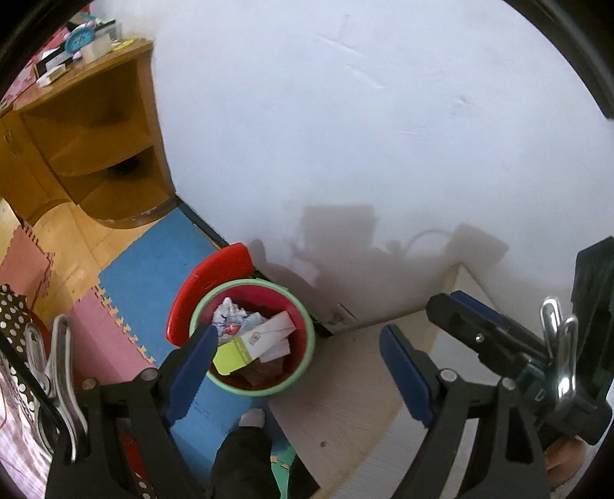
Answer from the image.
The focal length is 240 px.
In this photo, of the spot at pixel (335,251) and the spot at pixel (432,222), the one closer to the camera is the spot at pixel (432,222).
Measured from the camera, the spot at pixel (495,236) is 21.5 cm away.
In camera coordinates, the spot at pixel (216,118) has a depth of 38.0 cm.
Out of the spot at pixel (199,169) and the spot at pixel (160,189), closest to the camera is the spot at pixel (199,169).
